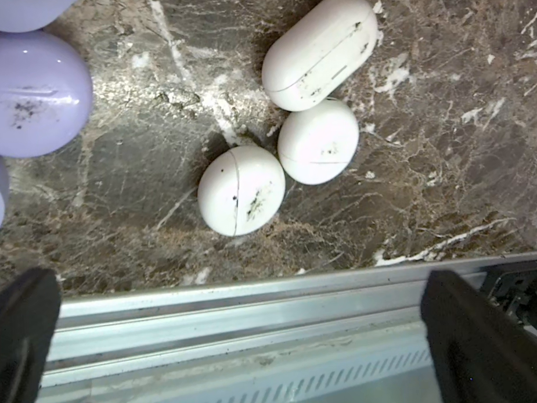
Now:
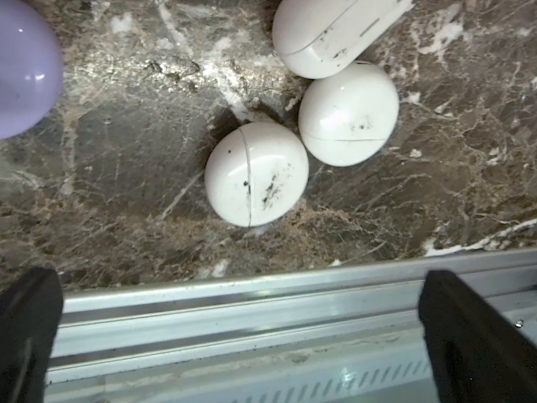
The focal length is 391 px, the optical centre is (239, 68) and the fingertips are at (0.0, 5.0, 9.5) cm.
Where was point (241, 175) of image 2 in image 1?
[231, 190]
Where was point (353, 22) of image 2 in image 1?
[327, 68]
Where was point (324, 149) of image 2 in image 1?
[298, 170]
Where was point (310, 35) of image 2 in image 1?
[293, 76]
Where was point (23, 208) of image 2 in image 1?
[37, 218]
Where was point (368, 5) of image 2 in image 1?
[339, 55]
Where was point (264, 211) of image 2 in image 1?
[248, 222]
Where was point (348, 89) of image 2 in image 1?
[319, 120]
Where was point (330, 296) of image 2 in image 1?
[295, 302]
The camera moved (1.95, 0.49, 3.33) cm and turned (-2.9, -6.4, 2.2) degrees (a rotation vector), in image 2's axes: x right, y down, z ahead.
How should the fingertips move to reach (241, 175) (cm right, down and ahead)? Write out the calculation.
Match in image 1: (231, 190)
Lens distortion: small
Corrected for the turn = (231, 190) rotated by (2.9, 6.4, -2.2) degrees = (279, 168)
Shift in x = 279 - 241 = 38 px
Pixels from centre = 279 - 239 = 40 px
Depth = (focal length * move right - pixels from centre * move ahead) / shift = (391 * 1.95 - 40 * 3.33) / 38 = (762.45 - 133.2) / 38 = 629.25 / 38 = 16.6 cm
Right of the camera: about 0.1 cm
Down from the camera: about 4.2 cm
From the fingertips = (right, down, depth) - fingertips = (0.1, 4.2, 16.6) - (0.0, 5.0, 9.5) = (0.1, -0.8, 7.1) cm
Would closing now pinch that exact spot? no
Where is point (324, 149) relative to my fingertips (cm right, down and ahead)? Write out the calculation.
Match in image 1: (298, 170)
Lens distortion: small
Corrected for the turn = (298, 170) rotated by (2.9, 6.4, -2.2) degrees = (346, 148)
Shift in x = 346 - 324 = 22 px
Pixels from centre = 346 - 239 = 107 px
Depth = (focal length * move right - pixels from centre * move ahead) / shift = (391 * 1.95 - 107 * 3.33) / 22 = (762.45 - 356.31) / 22 = 406.14 / 22 = 18.5 cm
Right of the camera: about 4.0 cm
Down from the camera: about 3.6 cm
From the fingertips = (right, down, depth) - fingertips = (4.0, 3.6, 18.5) - (0.0, 5.0, 9.5) = (4.0, -1.4, 9.0) cm
Would closing now pinch that exact spot? no
